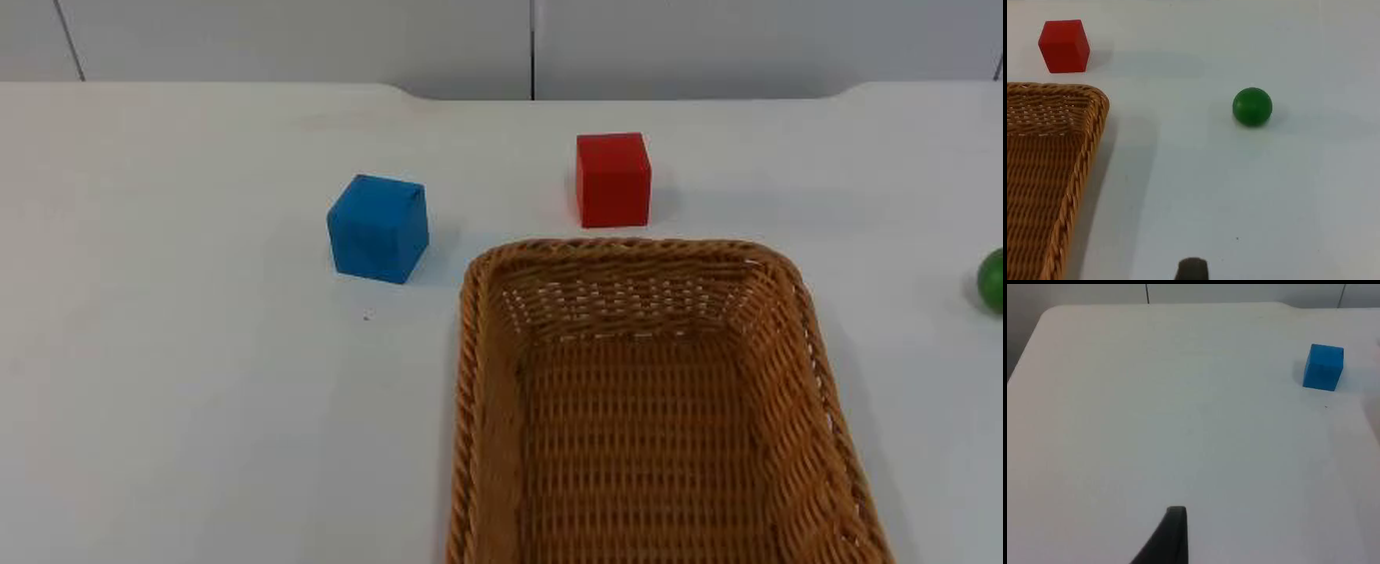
How far is the basket at (1089, 142) away from the red cube at (1064, 45)?
A. 12.6 cm
B. 8.1 cm
C. 5.2 cm
D. 19.6 cm
D. 19.6 cm
Is the green ball at (1253, 106) in front of the red cube at (1064, 45), as seen from the camera?
A. Yes
B. No
A. Yes
How far is the point at (1285, 128) from where the picture was taken?
A. 53.7 cm
B. 35.7 cm
A. 53.7 cm
Depth reading at the basket at (1089, 142)?
A. 45.9 cm
B. 89.0 cm
C. 12.2 cm
D. 23.7 cm
A. 45.9 cm
I need to know: is the point at (1157, 35) over 50 cm from the camera?
A. No
B. Yes
B. Yes
Is the point at (1026, 176) at less than 24 cm from the camera?
A. Yes
B. No
B. No
